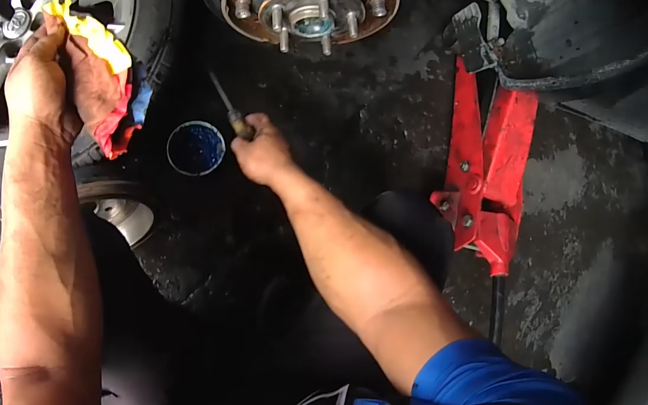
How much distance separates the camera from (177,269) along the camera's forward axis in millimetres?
686

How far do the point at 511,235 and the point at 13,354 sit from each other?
95.0 cm

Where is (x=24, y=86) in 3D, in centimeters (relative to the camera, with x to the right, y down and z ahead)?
(-24.3, -9.5, 21.3)

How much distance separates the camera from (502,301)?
0.746 metres

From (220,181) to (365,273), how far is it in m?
0.435

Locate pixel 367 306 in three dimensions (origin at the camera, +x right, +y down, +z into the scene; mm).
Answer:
(48, 107, 369)

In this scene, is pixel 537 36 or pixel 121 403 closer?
pixel 121 403

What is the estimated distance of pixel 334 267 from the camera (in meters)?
0.391

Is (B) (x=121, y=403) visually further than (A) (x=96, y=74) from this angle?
Yes

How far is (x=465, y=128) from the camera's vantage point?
85.1 cm

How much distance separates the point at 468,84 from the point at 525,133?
0.658 ft

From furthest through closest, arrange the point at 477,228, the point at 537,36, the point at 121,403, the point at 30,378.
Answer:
the point at 477,228 → the point at 537,36 → the point at 121,403 → the point at 30,378

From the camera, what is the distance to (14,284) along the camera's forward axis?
20.4cm

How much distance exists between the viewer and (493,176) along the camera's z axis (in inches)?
31.43

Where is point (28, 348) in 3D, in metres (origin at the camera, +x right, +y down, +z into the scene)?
(-0.223, 0.124, 0.199)

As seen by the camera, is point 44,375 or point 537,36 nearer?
point 44,375

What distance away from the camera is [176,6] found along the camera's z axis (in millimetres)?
476

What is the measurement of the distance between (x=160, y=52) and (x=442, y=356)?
0.522m

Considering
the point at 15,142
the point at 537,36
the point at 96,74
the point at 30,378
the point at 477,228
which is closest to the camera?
the point at 30,378

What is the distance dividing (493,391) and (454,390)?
0.032 meters

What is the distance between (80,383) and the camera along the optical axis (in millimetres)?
229

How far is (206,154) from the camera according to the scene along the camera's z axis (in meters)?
0.665

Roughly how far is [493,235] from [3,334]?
86.8 centimetres
